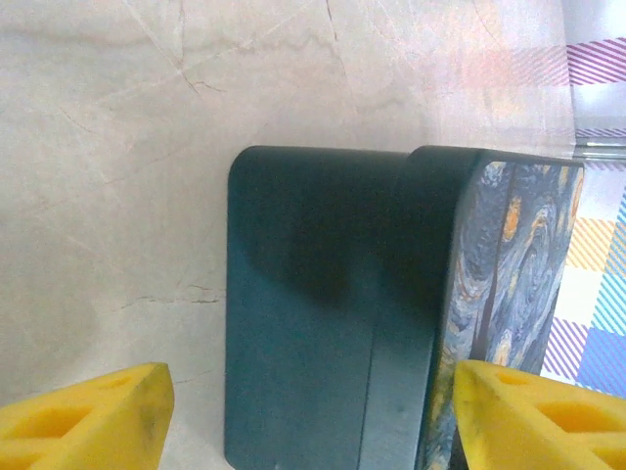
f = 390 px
What depth does the camera see the spot at (282, 64) at?
A: 5.1 inches
B: 8.7 inches
C: 14.7 inches
D: 24.9 inches
A
Along the viewing direction, how far away is the spot at (512, 199)?
A: 6.7 inches
B: 4.0 inches
B
How far is the spot at (409, 310) from me, looking through this camera?
A: 1.3 inches
B: 2.1 inches
C: 3.4 inches
C
